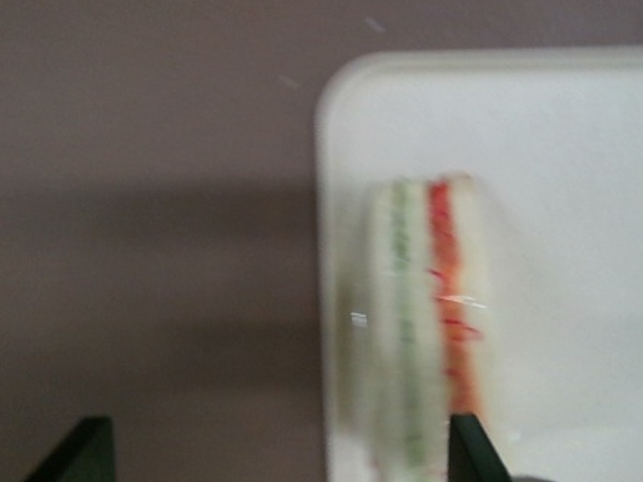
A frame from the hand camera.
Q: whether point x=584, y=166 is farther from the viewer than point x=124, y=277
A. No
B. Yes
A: A. No
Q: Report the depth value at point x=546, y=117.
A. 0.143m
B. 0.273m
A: B. 0.273m
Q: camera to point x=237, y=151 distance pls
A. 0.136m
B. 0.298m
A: B. 0.298m
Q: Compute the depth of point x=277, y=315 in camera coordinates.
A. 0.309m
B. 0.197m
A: A. 0.309m
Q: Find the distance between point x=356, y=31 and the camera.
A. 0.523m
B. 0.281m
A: B. 0.281m
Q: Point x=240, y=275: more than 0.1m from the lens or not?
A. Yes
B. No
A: A. Yes
